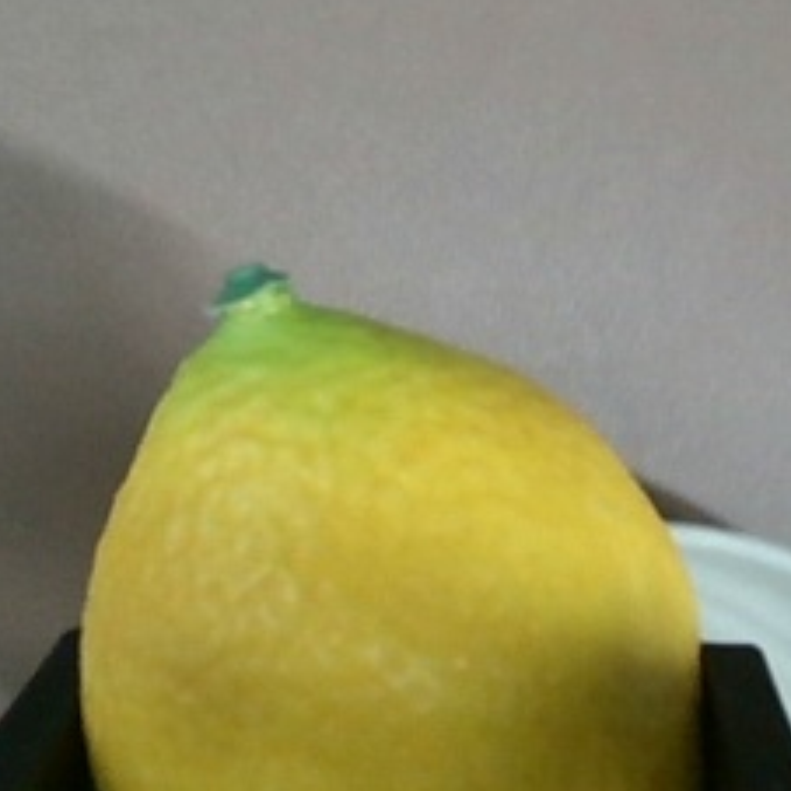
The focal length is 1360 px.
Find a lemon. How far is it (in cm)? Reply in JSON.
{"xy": [390, 614], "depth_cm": 12.7}
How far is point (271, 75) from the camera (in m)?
0.22
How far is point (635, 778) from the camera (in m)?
0.13
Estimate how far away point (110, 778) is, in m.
0.13
